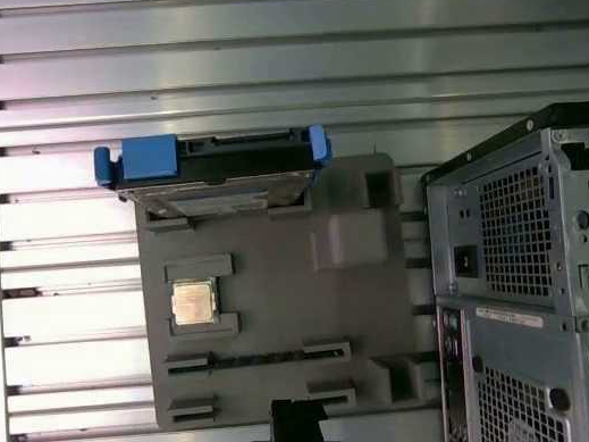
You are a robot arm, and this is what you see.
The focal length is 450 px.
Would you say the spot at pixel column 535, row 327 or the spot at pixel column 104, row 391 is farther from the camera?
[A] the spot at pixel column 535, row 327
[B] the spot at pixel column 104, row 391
B
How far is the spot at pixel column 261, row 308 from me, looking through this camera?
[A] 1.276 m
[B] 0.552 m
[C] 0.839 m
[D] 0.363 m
D
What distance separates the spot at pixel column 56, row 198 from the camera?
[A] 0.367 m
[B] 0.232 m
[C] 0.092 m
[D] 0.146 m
A
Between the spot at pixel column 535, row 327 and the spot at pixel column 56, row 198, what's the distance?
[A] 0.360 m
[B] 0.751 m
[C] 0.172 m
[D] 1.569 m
A
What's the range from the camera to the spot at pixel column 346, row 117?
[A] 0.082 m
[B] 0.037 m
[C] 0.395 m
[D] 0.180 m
C
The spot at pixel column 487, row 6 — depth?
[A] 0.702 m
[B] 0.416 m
B
